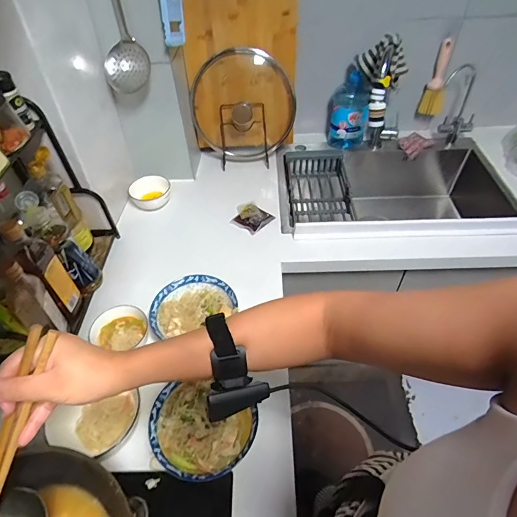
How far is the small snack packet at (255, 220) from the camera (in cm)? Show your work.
Edges: (238, 207), (267, 224)
Real size: about 9.3 cm
Size in the image = sqrt((267 - 238)^2 + (224 - 207)^2) = 34 px
Focal length: about 370 px
Distance from the camera = focal length * real size / size in the image = 370 * 9.3 / 34 = 101.2 cm
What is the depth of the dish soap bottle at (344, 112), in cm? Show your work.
Edges: (352, 66), (345, 149)
Real size: about 25.9 cm
Size in the image = sqrt((352 - 345)^2 + (149 - 66)^2) = 83 px
Distance from the camera = focal length * real size / size in the image = 370 * 25.9 / 83 = 115.5 cm
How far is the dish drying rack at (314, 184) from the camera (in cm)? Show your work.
Edges: (313, 151), (322, 222)
Real size: about 22.9 cm
Size in the image = sqrt((322 - 313)^2 + (222 - 151)^2) = 72 px
Distance from the camera = focal length * real size / size in the image = 370 * 22.9 / 72 = 117.7 cm
